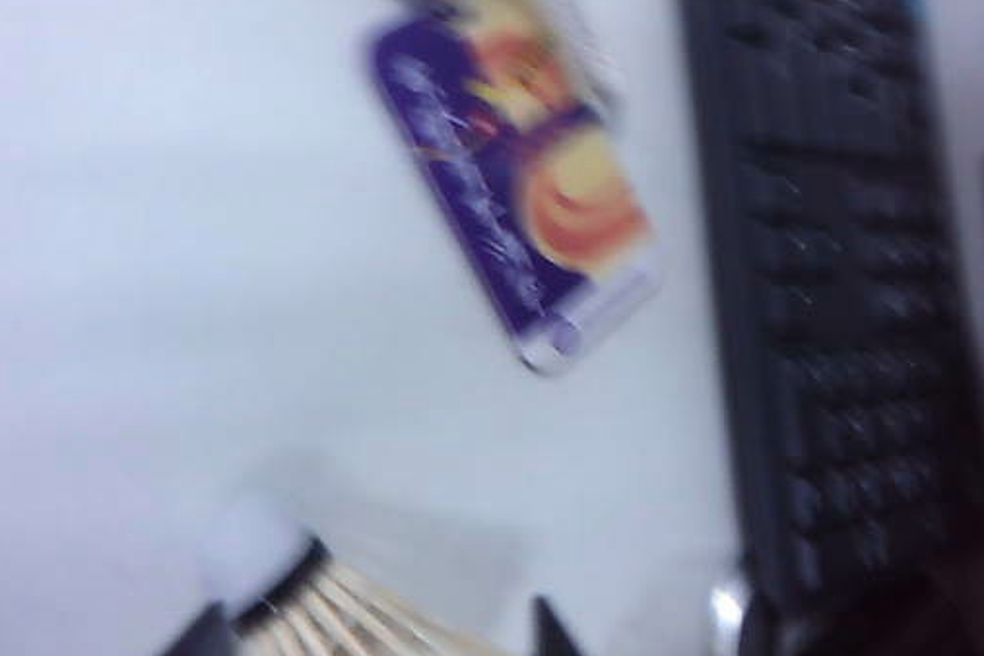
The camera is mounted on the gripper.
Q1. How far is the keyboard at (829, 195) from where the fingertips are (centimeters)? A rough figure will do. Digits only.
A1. 27

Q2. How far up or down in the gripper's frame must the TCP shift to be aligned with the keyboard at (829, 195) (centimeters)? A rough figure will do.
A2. 6 down

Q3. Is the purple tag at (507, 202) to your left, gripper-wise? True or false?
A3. False

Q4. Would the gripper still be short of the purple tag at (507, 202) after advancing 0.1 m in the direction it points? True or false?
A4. True

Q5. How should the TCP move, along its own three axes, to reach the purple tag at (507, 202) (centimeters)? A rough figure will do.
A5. 2 to the right, 4 down, 17 forward

